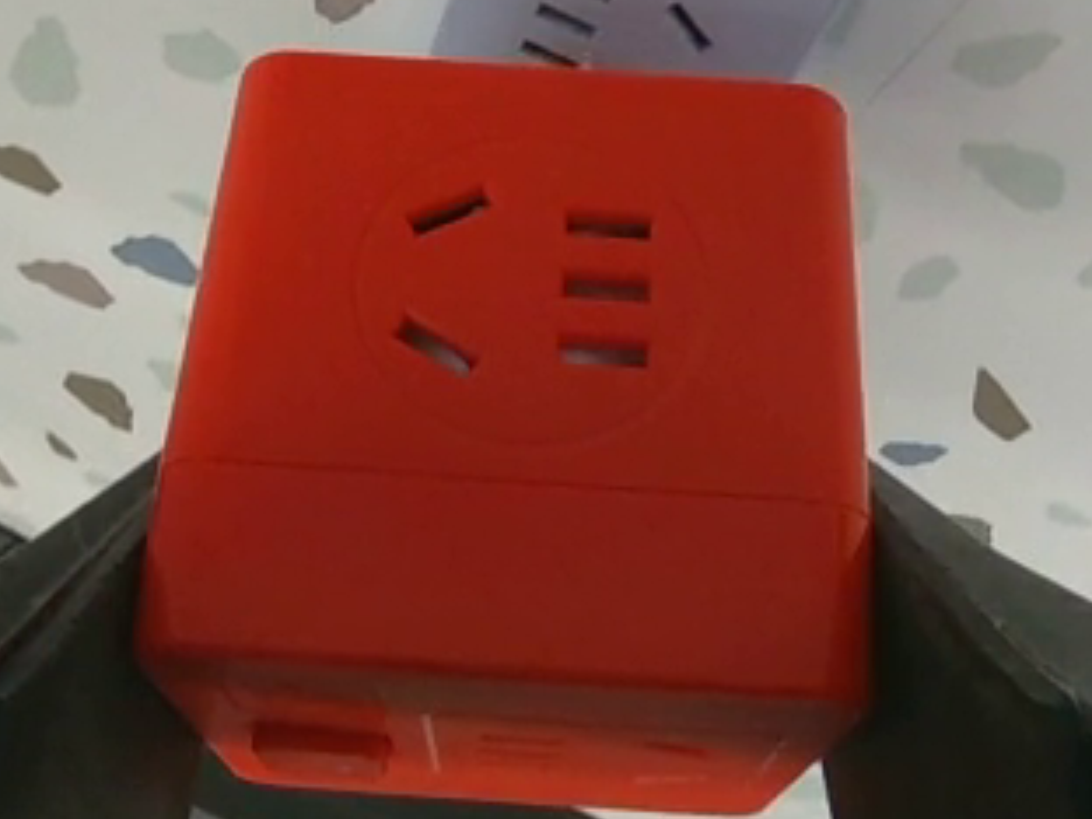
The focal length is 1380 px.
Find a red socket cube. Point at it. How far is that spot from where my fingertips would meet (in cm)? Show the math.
Where the fingertips would meet: at (511, 467), depth: about 14.9 cm
Red socket cube: at (509, 533), depth: about 11.1 cm
Forward = object depth - fingertip depth = 11.1 - 14.9 = -3.8 cm
Right of the fingertips: about 0.0 cm
Down from the fingertips: about 0.1 cm
Distance = sqrt(forward^2 + right^2 + down^2) = sqrt((-3.8)^2 + 0.0^2 + 0.1^2) = 3.8 cm
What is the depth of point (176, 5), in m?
0.226
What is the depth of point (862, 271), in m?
0.226
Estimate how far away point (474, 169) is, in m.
0.126
